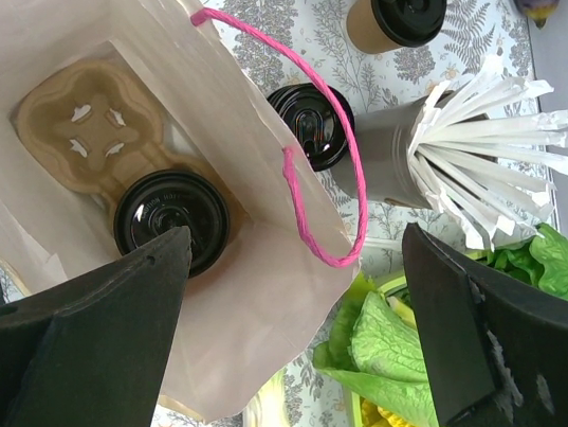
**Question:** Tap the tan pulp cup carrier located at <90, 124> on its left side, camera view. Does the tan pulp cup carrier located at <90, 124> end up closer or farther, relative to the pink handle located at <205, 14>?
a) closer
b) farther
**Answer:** a) closer

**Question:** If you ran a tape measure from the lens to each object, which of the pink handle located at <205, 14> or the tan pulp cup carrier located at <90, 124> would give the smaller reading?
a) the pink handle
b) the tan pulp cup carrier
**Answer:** a) the pink handle

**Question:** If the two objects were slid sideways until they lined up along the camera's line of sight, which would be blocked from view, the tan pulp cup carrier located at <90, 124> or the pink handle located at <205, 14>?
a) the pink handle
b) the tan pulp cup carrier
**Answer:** b) the tan pulp cup carrier

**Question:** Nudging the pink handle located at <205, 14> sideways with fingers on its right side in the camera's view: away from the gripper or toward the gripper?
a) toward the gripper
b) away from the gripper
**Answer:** b) away from the gripper

